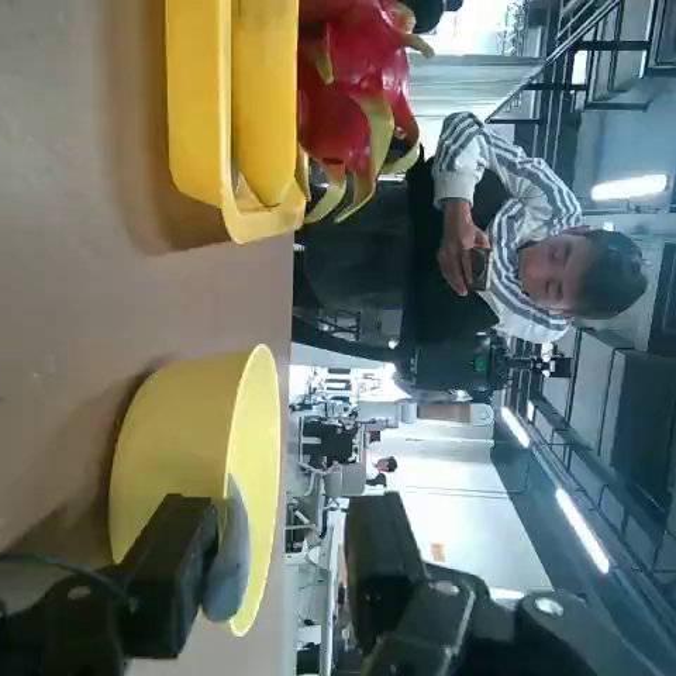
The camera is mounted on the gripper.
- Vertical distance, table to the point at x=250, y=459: 3.5 cm
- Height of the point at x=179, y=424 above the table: 2.8 cm
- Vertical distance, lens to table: 9.1 cm
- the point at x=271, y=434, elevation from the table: 4.4 cm
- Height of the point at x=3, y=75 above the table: 0.0 cm
